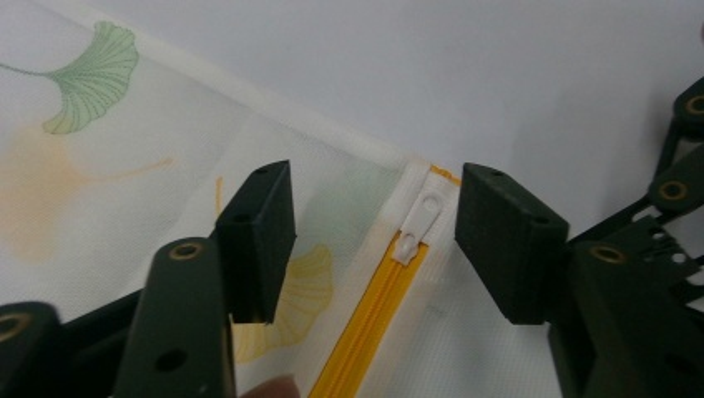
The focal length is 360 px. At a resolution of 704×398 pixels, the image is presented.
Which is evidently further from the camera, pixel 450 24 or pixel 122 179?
pixel 450 24

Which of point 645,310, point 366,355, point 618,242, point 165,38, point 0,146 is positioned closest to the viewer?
point 645,310

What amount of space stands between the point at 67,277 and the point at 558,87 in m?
0.20

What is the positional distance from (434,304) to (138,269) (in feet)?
0.32

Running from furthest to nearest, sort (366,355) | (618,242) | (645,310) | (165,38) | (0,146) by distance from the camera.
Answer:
(165,38)
(0,146)
(366,355)
(618,242)
(645,310)

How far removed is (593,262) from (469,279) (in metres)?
0.06

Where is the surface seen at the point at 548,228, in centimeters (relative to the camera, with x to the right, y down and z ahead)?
(3.9, 0.6, 7.2)

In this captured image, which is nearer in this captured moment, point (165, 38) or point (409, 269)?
point (409, 269)

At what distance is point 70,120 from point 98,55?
1.26 inches

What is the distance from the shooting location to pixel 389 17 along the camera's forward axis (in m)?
0.17

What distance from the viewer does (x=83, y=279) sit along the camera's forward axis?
11.5 cm

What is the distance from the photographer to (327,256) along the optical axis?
0.394ft

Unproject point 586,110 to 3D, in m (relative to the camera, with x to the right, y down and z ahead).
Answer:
(0.100, -0.038, 0.153)

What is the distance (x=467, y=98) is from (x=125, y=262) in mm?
142

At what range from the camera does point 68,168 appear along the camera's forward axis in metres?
0.13

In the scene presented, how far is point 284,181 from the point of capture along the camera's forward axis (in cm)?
9.6

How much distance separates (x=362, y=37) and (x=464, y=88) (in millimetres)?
50

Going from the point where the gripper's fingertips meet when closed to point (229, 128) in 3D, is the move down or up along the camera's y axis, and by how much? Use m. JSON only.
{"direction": "up", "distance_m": 0.023}

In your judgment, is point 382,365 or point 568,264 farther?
point 382,365

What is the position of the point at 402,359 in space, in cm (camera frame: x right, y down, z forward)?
(1.5, 4.9, 11.0)

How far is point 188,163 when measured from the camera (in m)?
0.13

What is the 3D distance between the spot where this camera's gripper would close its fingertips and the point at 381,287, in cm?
3.5

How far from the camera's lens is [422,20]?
0.17 m

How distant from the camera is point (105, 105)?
139 millimetres

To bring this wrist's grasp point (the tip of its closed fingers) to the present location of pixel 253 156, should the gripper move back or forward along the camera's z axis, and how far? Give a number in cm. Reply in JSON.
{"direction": "forward", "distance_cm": 2.6}

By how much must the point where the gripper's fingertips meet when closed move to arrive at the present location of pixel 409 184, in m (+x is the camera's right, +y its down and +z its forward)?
(0.016, -0.001, 0.023)

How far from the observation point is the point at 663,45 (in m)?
0.17
